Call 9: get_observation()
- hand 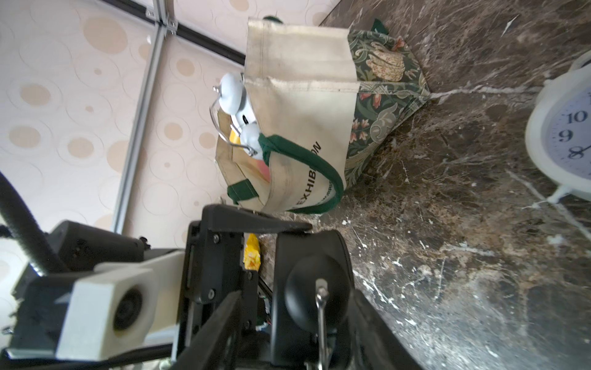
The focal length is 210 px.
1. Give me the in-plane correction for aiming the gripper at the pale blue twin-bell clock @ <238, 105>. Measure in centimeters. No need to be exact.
Left: 7 cm and up: 5 cm
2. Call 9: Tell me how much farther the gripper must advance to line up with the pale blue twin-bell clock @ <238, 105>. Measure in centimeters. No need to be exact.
Around 20 cm
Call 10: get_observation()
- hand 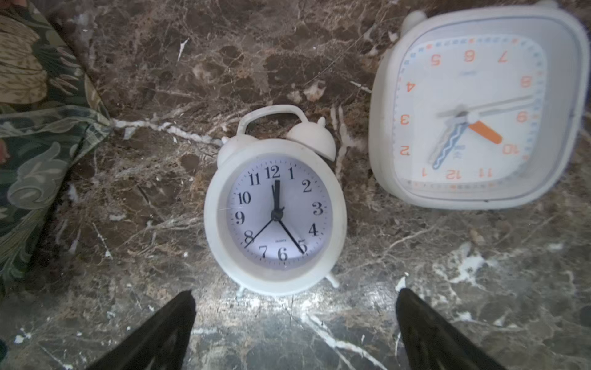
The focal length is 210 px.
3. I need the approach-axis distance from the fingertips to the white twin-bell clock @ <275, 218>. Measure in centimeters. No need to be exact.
Around 4 cm
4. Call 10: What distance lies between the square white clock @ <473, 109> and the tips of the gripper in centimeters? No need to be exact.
Around 13 cm
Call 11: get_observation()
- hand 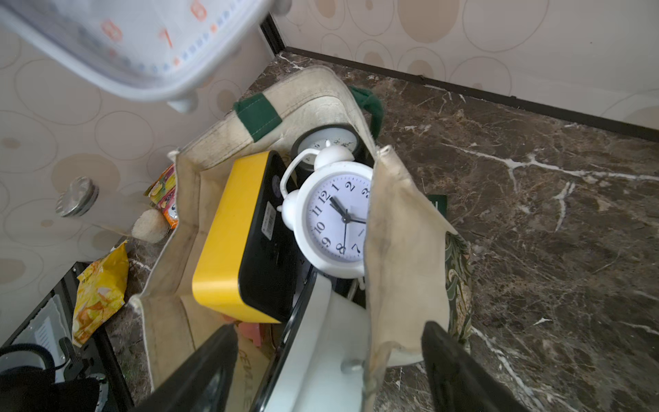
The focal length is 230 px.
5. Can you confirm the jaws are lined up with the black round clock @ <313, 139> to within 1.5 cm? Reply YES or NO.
NO
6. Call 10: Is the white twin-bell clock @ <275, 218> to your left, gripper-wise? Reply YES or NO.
YES
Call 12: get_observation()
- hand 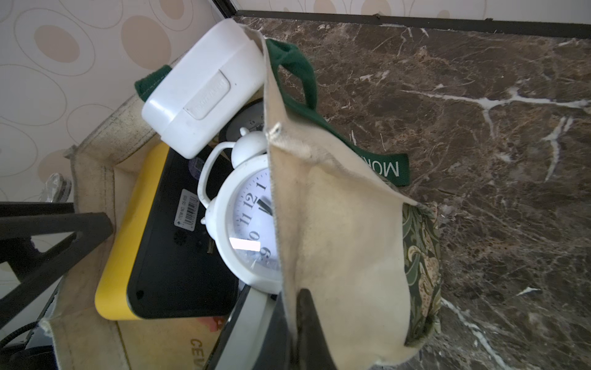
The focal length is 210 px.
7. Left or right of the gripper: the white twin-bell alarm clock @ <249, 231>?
Left
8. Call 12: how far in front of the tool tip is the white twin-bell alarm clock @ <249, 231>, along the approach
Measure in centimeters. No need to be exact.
Around 5 cm
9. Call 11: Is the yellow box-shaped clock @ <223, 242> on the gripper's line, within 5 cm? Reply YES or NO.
NO
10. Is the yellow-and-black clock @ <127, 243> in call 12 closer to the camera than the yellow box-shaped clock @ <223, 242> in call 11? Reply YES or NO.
YES
